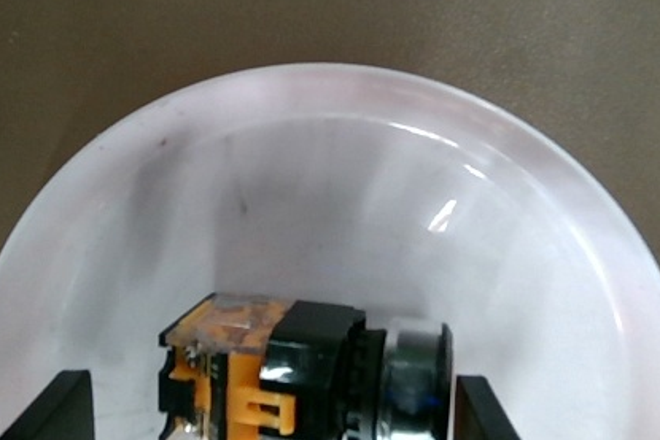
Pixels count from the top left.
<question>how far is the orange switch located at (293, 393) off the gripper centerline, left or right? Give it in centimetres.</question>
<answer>0.5 centimetres right.</answer>
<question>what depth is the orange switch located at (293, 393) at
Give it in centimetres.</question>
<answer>13.8 centimetres.</answer>
